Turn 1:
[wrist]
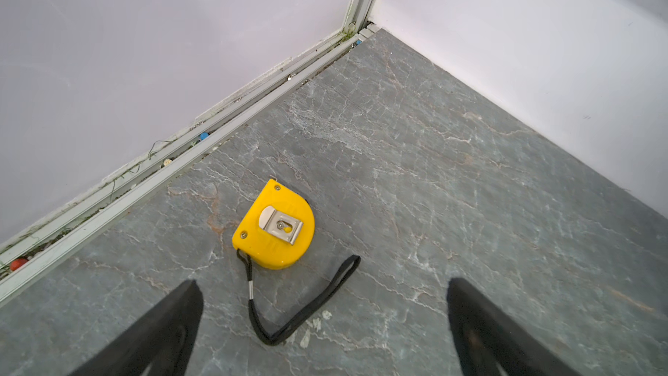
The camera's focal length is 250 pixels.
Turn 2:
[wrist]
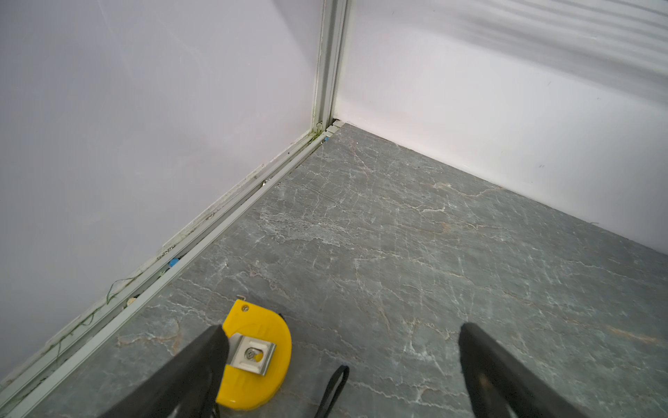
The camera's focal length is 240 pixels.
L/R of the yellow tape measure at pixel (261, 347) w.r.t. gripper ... Left.
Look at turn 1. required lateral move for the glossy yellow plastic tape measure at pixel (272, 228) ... Left.
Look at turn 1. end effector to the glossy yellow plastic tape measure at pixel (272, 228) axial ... 3.3 inches.
